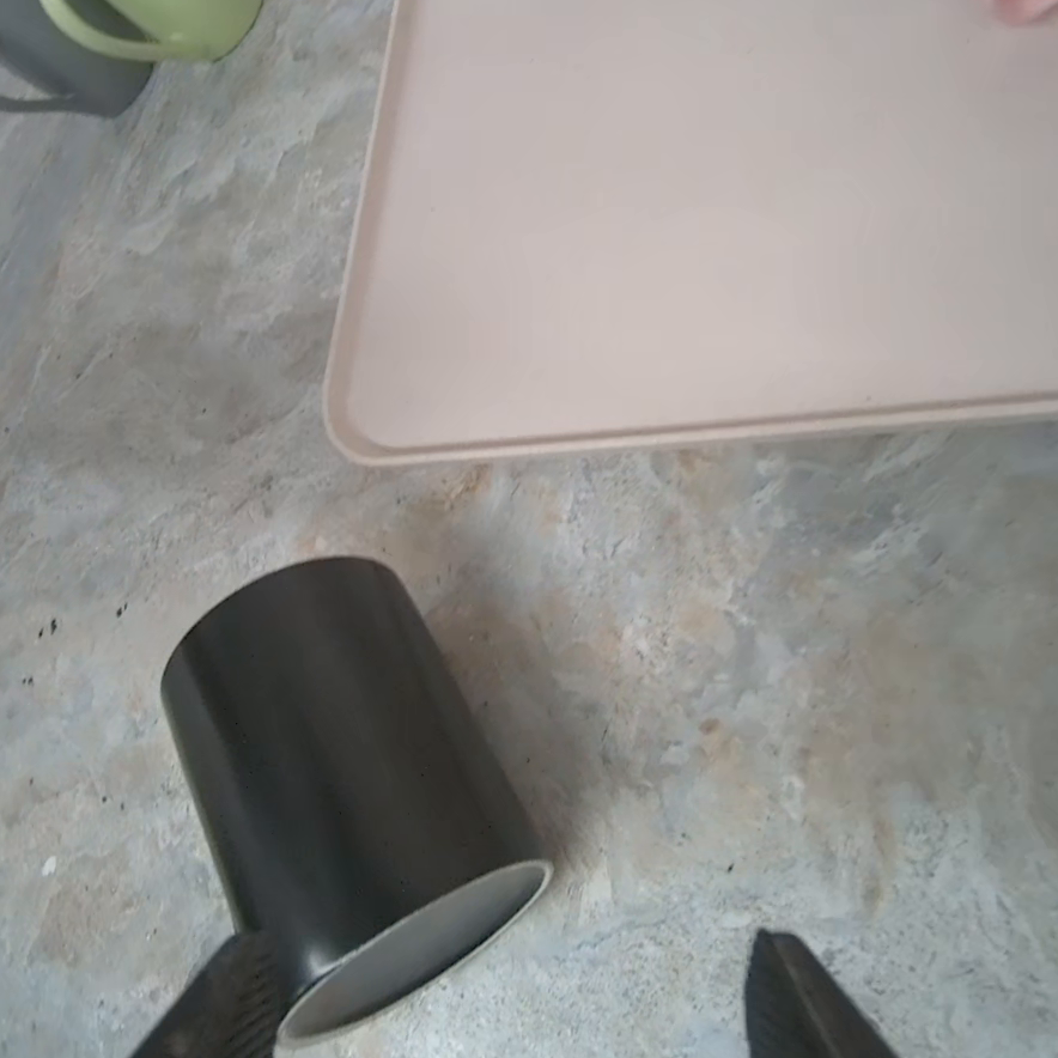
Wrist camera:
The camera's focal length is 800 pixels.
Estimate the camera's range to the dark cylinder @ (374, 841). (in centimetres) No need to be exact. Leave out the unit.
20
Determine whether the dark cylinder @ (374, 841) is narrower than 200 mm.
yes
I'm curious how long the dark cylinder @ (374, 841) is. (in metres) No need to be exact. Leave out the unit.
0.12
